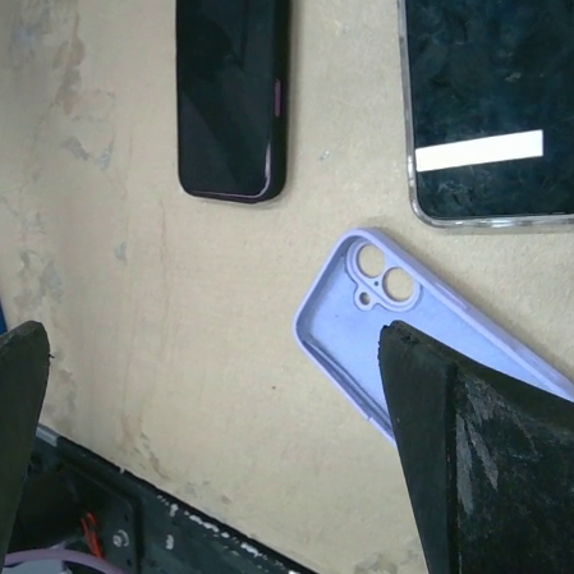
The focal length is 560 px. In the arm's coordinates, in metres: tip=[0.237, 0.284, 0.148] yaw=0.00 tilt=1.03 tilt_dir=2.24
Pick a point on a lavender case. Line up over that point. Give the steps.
Lavender case: pixel (347, 311)
Where the gripper would land: (434, 276)
Gap right in the picture ≈ -0.046 m
Gap up in the picture ≈ -0.024 m
Picture right, in the arm's axes = (cos(yaw), sin(yaw)) = (cos(0.00), sin(0.00)) = (1.000, 0.000)
Picture up, in the arm's axes = (-sin(yaw), cos(yaw)) = (0.000, 1.000)
Move = gap right · picture right + gap up · picture up = -0.046 · (1.000, 0.000) + (-0.024) · (0.000, 1.000) = (-0.046, -0.024) m
Target = tip + move = (0.237, 0.284) + (-0.046, -0.024) = (0.191, 0.260) m
Length of the move = √((-0.046)² + (-0.024)²) = 0.052 m
Lined up to begin with (within 0.02 m)? 0.052 ≥ 0.02, so no
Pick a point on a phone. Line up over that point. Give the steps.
Phone: pixel (234, 8)
Where the gripper would land: (434, 276)
Gap right in the picture ≈ -0.109 m
Gap up in the picture ≈ 0.130 m
Picture right, in the arm's axes = (cos(yaw), sin(yaw)) = (cos(0.00), sin(0.00)) = (1.000, 0.000)
Picture up, in the arm's axes = (-sin(yaw), cos(yaw)) = (0.000, 1.000)
Move = gap right · picture right + gap up · picture up = -0.109 · (1.000, 0.000) + 0.130 · (0.000, 1.000) = (-0.109, 0.130) m
Target = tip + move = (0.237, 0.284) + (-0.109, 0.130) = (0.128, 0.414) m
Length of the move = √((-0.109)² + 0.130²) = 0.170 m
Lined up to begin with (within 0.02 m)? 0.170 ≥ 0.02, so no
